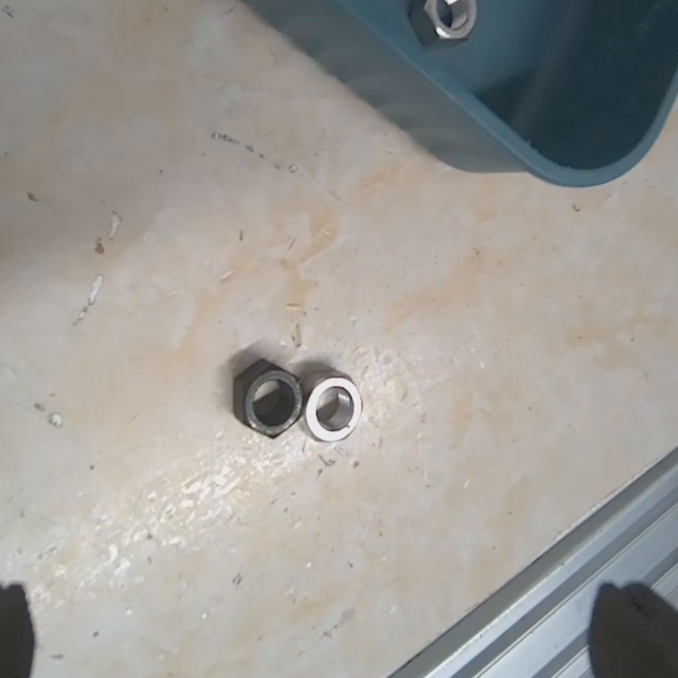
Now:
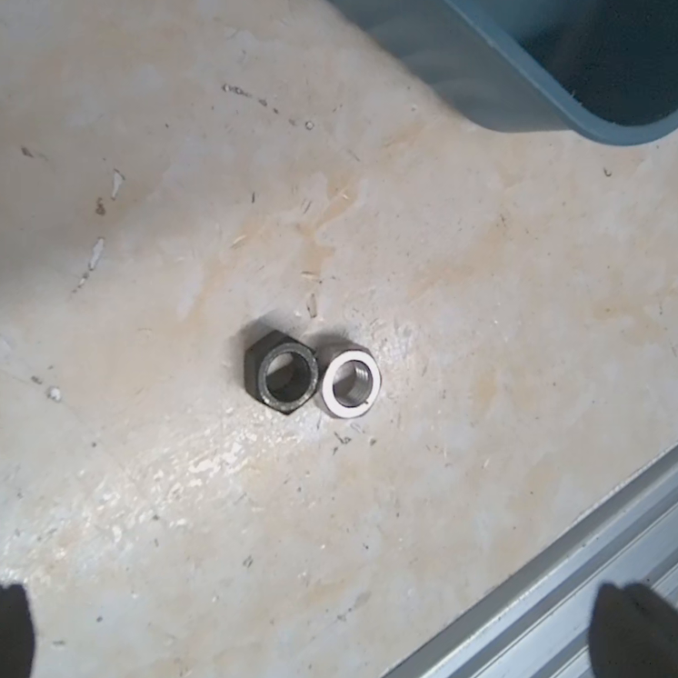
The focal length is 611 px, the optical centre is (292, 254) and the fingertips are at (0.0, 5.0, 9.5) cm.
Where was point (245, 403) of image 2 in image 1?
[233, 427]
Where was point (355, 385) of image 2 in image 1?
[338, 410]
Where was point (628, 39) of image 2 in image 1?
[587, 88]
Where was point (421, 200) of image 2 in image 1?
[398, 236]
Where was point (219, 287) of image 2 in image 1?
[209, 319]
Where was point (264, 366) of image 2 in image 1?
[251, 393]
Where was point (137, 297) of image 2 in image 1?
[133, 329]
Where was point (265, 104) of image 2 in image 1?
[252, 150]
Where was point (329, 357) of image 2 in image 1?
[312, 384]
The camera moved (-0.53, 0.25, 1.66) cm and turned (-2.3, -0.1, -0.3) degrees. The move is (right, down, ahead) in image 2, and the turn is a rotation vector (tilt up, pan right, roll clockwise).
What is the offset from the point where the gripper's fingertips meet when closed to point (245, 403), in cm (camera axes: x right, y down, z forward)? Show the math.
Match in image 1: (233, 427)
Lens distortion: small
Without the rotation = (233, 427) rotated by (2.3, 0.1, 0.3) degrees = (234, 400)
Shift in x = 234 - 245 = -11 px
Pixels from centre = 234 - 292 = -58 px
Depth = (focal length × move right - pixels from centre × move ahead) / shift = (611 × (-0.53) - (-58) × 1.66) / (-11) = (-323.83 - (-96.28)) / (-11) = -227.55 / (-11) = 20.7 cm
Right of the camera ≈ -1.6 cm
Down from the camera ≈ 4.7 cm
Offset = (right, down, depth) - fingertips = (-1.6, 4.7, 20.7) - (0.0, 5.0, 9.5) = (-1.6, -0.3, 11.2) cm
Is that point where the fingertips would close? no
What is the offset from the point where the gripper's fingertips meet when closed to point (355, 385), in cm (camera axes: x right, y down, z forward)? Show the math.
Match in image 1: (338, 410)
Lens distortion: small
Without the rotation = (338, 410) rotated by (2.3, 0.1, 0.3) degrees = (338, 384)
Shift in x = 338 - 355 = -17 px
Pixels from centre = 338 - 292 = 46 px
Depth = (focal length × move right - pixels from centre × move ahead) / shift = (611 × (-0.53) - 46 × 1.66) / (-17) = (-323.83 - 76.36) / (-17) = -400.19 / (-17) = 23.5 cm
Right of the camera ≈ 2.4 cm
Down from the camera ≈ 4.7 cm
Offset = (right, down, depth) - fingertips = (2.4, 4.7, 23.5) - (0.0, 5.0, 9.5) = (2.4, -0.3, 14.0) cm
Is that point where the fingertips would close? no
